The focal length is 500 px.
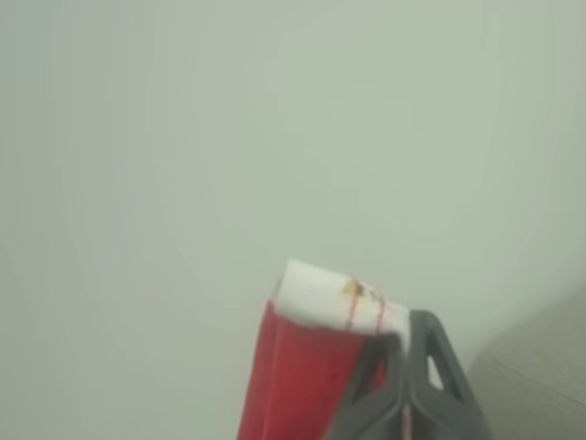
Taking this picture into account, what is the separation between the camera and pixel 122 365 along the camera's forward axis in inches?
23.96

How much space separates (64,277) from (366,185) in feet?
1.222

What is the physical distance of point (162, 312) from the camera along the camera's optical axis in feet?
2.025

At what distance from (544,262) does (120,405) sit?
0.729 metres

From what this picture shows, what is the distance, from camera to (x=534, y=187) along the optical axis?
0.817 meters

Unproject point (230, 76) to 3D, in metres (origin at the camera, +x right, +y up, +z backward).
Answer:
(-0.064, 0.157, -0.602)

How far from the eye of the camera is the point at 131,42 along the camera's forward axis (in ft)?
1.842

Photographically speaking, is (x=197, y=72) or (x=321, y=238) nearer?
(x=197, y=72)

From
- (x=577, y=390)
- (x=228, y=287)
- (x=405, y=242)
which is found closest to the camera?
(x=577, y=390)

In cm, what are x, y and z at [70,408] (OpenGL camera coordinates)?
(-24.6, -21.1, -59.3)

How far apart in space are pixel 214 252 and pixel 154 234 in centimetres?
6.9

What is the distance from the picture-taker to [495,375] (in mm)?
627

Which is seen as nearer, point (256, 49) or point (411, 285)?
point (256, 49)

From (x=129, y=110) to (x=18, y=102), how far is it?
0.094 meters

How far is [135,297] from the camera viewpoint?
1.981 feet

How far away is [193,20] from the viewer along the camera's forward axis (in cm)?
57.9

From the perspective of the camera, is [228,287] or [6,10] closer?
[6,10]

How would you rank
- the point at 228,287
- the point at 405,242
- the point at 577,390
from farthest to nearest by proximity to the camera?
the point at 405,242 > the point at 228,287 > the point at 577,390

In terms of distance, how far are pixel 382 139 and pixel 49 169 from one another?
15.16 inches

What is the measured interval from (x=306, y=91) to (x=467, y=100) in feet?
0.833

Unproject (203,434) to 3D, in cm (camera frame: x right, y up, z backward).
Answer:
(-11.8, -28.0, -65.8)

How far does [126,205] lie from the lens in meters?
0.586

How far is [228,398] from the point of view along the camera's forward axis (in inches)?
26.16
